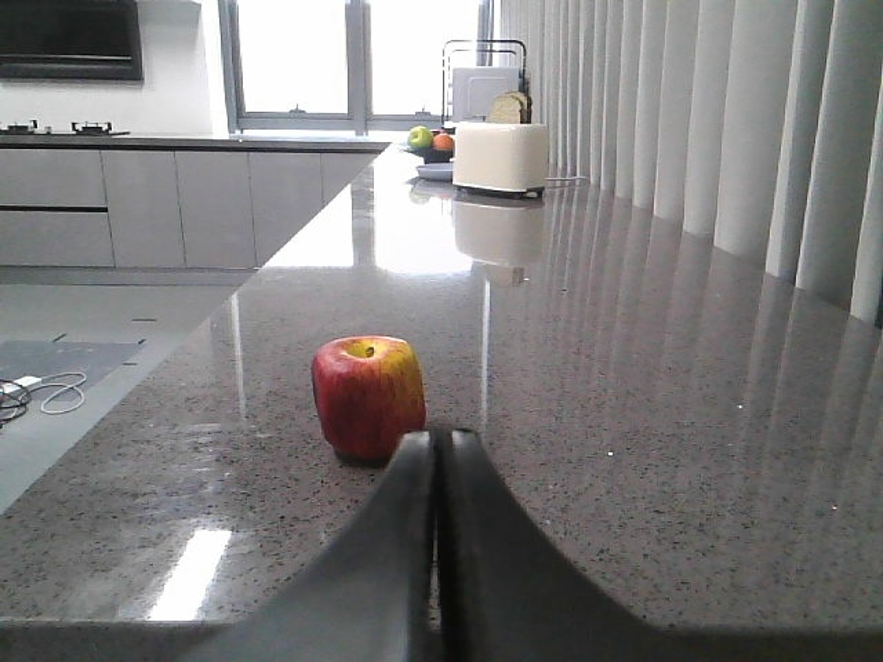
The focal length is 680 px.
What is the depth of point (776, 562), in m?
0.329
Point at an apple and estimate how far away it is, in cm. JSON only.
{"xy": [366, 375], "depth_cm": 38.9}
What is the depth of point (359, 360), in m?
0.396
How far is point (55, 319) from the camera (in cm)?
355.0
